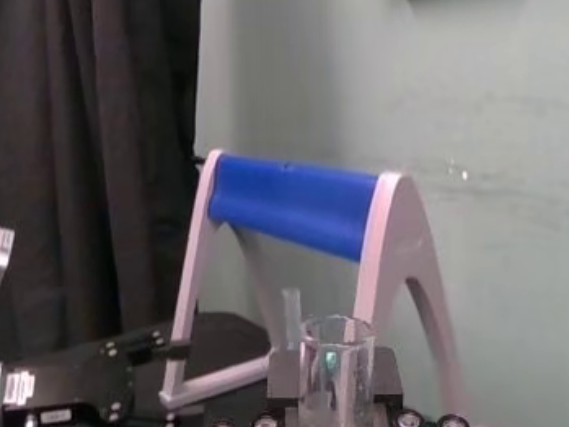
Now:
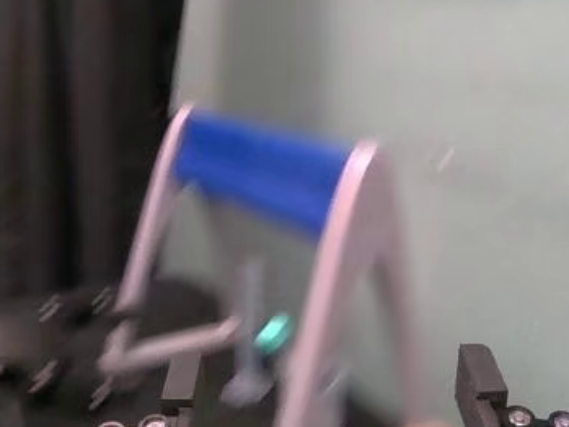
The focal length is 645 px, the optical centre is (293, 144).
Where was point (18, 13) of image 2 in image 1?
[42, 76]
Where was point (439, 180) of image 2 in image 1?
[459, 196]
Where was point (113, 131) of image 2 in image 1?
[142, 179]
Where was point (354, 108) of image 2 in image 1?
[370, 135]
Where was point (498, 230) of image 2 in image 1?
[521, 239]
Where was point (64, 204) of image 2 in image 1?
[100, 254]
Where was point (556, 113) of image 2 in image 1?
[565, 122]
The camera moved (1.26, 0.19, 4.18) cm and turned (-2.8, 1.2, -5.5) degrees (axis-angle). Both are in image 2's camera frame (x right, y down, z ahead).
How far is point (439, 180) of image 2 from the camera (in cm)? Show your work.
Match in image 1: (459, 196)
Lens distortion: small
Without the rotation = (459, 196) rotated by (2.8, -1.2, 5.5) degrees = (440, 179)
Disparity in x = 440 - 439 = 1 px, too small to triangulate
Depth ~ 89.5 cm
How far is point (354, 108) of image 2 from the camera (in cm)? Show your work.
Match in image 1: (370, 135)
Lens distortion: small
Without the rotation = (370, 135) rotated by (2.8, -1.2, 5.5) degrees = (358, 110)
Disparity in x = 358 - 354 = 4 px, too small to triangulate
Depth ~ 103.3 cm
